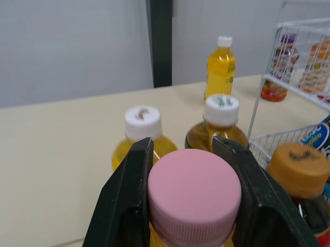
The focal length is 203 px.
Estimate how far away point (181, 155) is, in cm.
7.9
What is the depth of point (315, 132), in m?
0.242
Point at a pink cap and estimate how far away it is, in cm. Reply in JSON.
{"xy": [194, 194], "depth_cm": 6.4}
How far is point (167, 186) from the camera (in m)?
0.067
